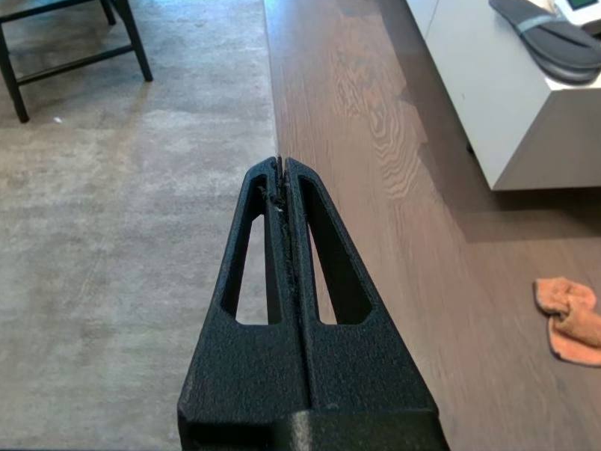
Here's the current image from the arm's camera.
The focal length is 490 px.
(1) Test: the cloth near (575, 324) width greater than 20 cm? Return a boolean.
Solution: False
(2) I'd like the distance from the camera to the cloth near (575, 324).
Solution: 98.3 cm.
